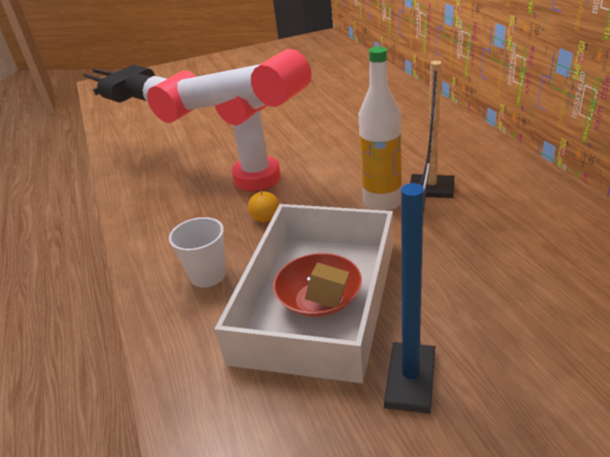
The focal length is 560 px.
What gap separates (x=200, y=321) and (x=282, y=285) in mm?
139

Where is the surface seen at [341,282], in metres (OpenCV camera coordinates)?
(0.054, 0.078, 0.809)

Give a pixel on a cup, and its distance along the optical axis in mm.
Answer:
[205, 258], 896 mm

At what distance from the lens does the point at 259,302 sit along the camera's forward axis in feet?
2.926

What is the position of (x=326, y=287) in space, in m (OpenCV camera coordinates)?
(0.032, 0.087, 0.811)

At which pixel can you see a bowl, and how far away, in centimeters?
[297, 284], 90.1 centimeters

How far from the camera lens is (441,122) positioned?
52.64 inches

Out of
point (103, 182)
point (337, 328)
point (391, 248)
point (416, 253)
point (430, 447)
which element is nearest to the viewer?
point (416, 253)

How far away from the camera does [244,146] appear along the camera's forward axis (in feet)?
3.702

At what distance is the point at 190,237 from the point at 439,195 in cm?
47.8

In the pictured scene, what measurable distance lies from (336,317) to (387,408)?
0.180 m

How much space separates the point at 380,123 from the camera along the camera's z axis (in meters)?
0.954

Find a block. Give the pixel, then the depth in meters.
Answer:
[326, 285], 0.810 meters

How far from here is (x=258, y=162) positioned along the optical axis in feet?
3.780

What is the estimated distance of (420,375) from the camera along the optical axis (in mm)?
727

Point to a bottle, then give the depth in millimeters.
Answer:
(380, 138), 971 millimeters

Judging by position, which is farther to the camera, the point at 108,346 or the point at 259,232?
the point at 108,346

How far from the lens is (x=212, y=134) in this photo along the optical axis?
1.408 metres

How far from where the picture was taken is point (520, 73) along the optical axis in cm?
114.8

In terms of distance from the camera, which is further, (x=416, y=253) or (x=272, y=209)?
(x=272, y=209)

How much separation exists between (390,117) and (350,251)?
0.243 metres
